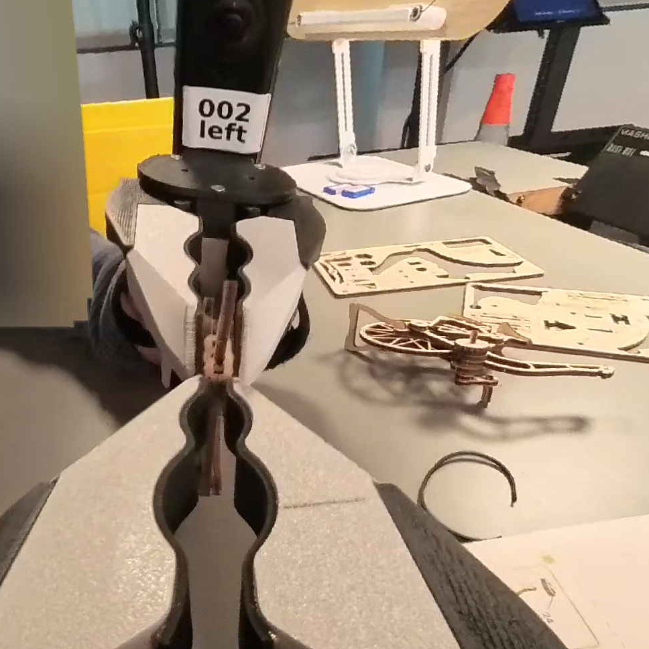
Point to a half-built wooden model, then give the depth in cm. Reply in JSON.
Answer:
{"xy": [453, 344], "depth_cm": 31.0}

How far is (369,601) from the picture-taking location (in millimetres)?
71

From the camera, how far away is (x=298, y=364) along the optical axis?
0.339 metres

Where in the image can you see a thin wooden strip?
(210, 454)

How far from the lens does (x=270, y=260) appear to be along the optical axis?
0.205 m

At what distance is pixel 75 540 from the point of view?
0.241 feet

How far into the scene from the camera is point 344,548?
80mm

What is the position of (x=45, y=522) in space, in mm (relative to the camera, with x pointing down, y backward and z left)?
(31, -76, 45)

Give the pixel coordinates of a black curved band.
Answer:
(466, 483)

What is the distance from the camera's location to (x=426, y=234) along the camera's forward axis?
1.854 ft

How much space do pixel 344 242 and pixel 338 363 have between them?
0.724ft

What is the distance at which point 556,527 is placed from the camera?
23.1 cm

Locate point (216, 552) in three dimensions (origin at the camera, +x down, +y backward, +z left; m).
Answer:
(0.092, -0.203, 0.044)

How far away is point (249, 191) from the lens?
0.809 ft
